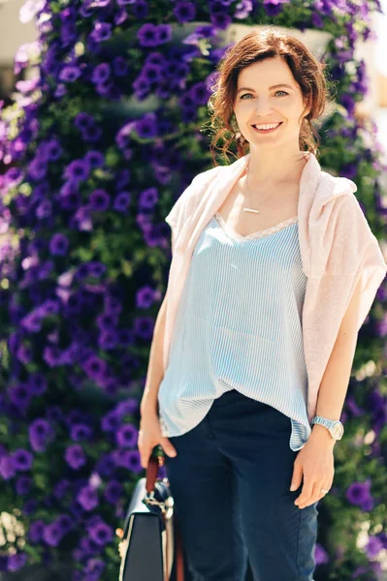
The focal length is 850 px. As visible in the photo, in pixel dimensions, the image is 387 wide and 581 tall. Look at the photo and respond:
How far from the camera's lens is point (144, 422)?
2141 mm

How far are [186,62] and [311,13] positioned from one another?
0.44 metres

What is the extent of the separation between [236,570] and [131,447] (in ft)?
2.48

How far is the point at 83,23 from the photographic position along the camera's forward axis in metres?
2.79

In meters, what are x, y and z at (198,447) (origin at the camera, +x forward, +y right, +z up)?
(1.96, 0.01, -0.36)

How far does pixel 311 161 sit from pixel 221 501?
2.70ft

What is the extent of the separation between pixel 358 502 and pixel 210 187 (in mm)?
1261

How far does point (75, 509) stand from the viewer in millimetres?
2797

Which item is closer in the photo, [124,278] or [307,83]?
[307,83]

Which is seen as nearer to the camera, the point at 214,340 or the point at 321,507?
the point at 214,340

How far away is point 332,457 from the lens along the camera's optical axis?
1.84 m

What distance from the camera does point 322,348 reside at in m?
1.82

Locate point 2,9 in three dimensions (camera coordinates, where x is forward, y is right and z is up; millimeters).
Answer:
(10461, -2353, 3469)

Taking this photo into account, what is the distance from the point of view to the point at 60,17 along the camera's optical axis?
9.32 feet

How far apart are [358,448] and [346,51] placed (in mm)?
1321

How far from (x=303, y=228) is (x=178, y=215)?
0.41 metres

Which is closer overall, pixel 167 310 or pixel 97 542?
pixel 167 310

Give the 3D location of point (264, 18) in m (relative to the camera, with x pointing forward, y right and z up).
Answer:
(2.71, 0.23, 0.87)

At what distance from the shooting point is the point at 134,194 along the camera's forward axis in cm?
272

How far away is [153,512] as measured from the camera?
2029 mm

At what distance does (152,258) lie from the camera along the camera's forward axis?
8.85ft
